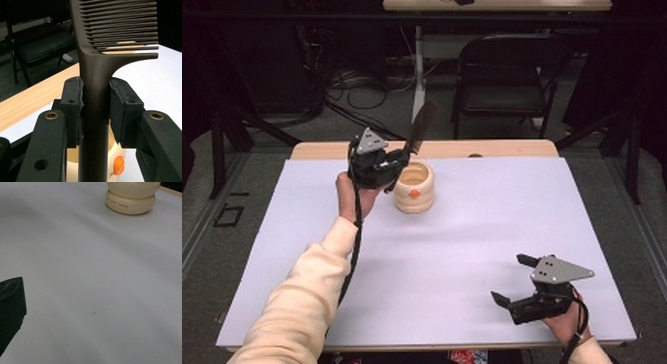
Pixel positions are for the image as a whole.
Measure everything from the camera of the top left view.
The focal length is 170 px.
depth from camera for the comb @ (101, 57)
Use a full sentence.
The depth of the comb @ (101, 57) is 9.8 cm.
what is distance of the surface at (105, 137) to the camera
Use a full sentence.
In this image, the depth of the surface at (105, 137) is roughly 10.7 cm.
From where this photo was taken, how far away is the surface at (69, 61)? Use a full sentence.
The range from the camera to the surface at (69, 61) is 158.1 cm.
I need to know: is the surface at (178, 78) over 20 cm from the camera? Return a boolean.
True
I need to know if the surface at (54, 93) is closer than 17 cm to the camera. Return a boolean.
False
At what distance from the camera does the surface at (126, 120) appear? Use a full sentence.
Relative to the camera, the surface at (126, 120) sits at a depth of 8.1 cm.
